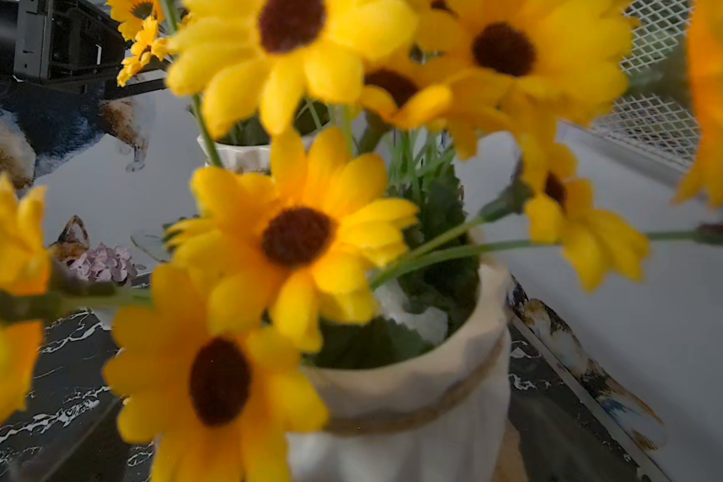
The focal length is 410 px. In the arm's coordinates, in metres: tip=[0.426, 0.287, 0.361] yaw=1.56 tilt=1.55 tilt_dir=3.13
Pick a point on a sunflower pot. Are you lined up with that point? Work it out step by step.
Sunflower pot: pixel (394, 473)
Going straight down, the gripper lands at: (326, 420)
Offset right in the image: about 0.016 m
Offset up in the image: about -0.004 m
Image right, in the arm's axes = (cos(yaw), sin(yaw)) = (cos(1.56), sin(1.56)) = (0.011, 1.000)
Image up, in the arm's axes = (-sin(yaw), cos(yaw)) = (-1.000, 0.011)
Move = offset right * image right + offset up * image up = 0.016 * (0.011, 1.000) + (-0.004) * (-1.000, 0.011) = (0.004, 0.016) m
New position = tip + move = (0.426, 0.287) + (0.004, 0.016) = (0.430, 0.303) m
Length of the move = sqrt(0.004^2 + 0.016^2) = 0.016 m
Lined up (within 0.02 m)? 0.016 < 0.02, so yes
